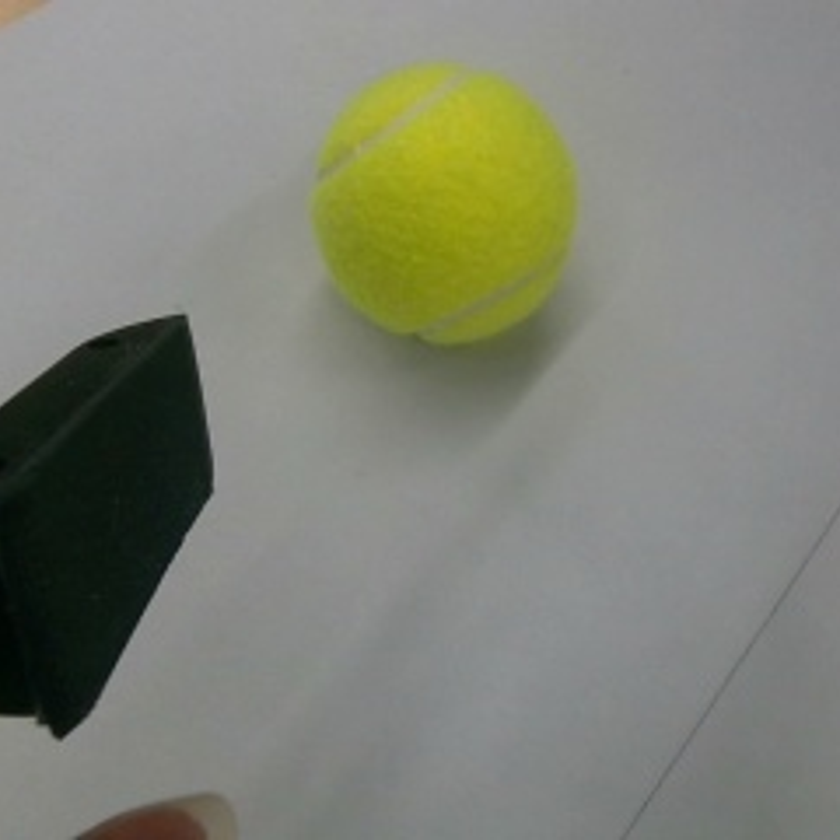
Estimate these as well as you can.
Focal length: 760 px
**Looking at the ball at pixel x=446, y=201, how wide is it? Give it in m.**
The span of the ball at pixel x=446, y=201 from edge to edge is 0.061 m.

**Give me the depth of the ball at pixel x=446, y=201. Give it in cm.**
The camera is separated from the ball at pixel x=446, y=201 by 16.2 cm.

